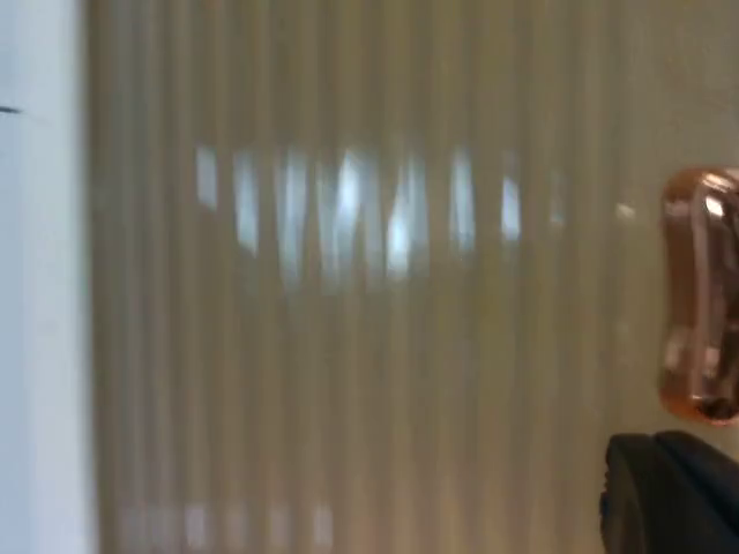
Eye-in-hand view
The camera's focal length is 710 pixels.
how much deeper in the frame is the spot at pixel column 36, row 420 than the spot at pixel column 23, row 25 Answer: It's 76 mm deeper.
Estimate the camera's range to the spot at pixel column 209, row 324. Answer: Close to 429 mm.
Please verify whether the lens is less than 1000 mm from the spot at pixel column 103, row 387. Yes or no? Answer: yes
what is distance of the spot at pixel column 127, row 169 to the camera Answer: The spot at pixel column 127, row 169 sits about 442 mm away.
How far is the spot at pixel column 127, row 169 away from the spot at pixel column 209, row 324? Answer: Roughly 111 mm.
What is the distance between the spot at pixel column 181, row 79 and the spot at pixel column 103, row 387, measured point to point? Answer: Estimated: 209 mm.
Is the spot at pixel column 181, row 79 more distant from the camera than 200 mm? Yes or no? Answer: yes
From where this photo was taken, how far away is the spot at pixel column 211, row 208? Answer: Maybe 423 mm.
